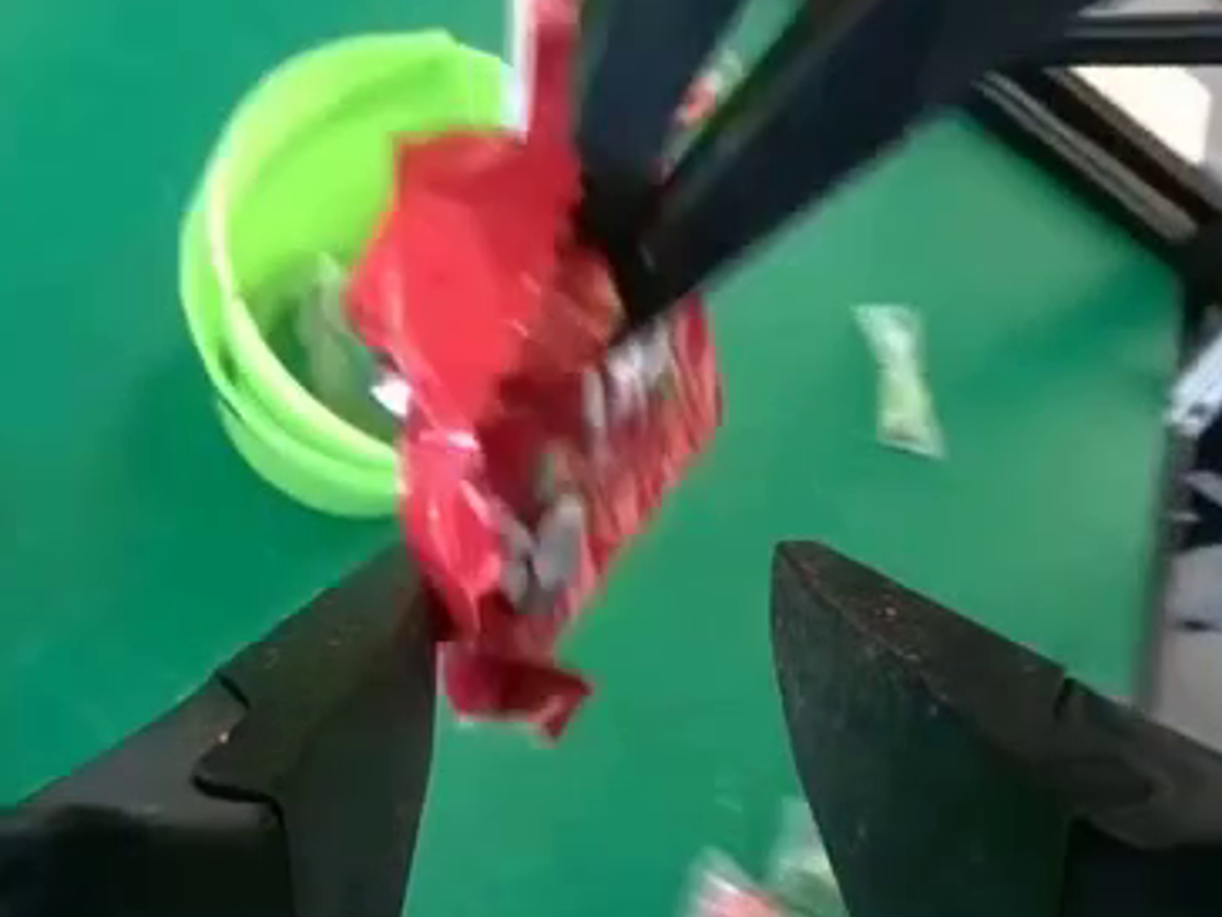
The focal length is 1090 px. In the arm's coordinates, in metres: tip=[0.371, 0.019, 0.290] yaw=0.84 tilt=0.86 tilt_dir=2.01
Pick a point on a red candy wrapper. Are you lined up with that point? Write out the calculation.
Red candy wrapper: pixel (562, 418)
Spot straight below the gripper: (175, 794)
Offset right in the picture ~ -0.013 m, ignoring height (the point only appears right of the landing spot because of the viewpoint)
Offset up in the picture ~ 0.010 m
Picture right, in the arm's axes = (cos(yaw), sin(yaw)) = (cos(0.84), sin(0.84)) = (0.667, 0.745)
Picture up, in the arm's axes = (-sin(yaw), cos(yaw)) = (-0.745, 0.667)
Move = offset right * picture right + offset up * picture up = -0.013 * (0.667, 0.745) + 0.010 * (-0.745, 0.667) = (-0.016, -0.003) m
New position = tip + move = (0.371, 0.019) + (-0.016, -0.003) = (0.355, 0.016) m
Distance to move = sqrt((-0.016)**2 + (-0.003)**2) = 0.016 m
Lined up (within 0.02 m)? 0.016 < 0.02, so yes
